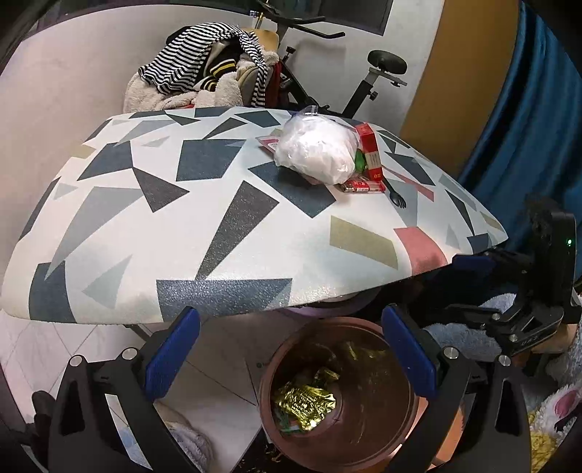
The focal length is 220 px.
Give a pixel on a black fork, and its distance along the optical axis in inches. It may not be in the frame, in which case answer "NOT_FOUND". 396,196, 13.2 inches
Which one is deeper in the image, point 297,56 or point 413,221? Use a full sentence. As for point 413,221 and point 297,56, the farther away is point 297,56.
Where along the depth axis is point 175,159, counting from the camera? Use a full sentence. The photo places point 175,159 at a depth of 11.8 inches.
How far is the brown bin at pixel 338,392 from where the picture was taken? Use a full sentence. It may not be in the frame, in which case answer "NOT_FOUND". From the viewpoint of this photo, the brown bin at pixel 338,392 is 18.2 inches away.
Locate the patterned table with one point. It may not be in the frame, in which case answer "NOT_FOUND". 218,218
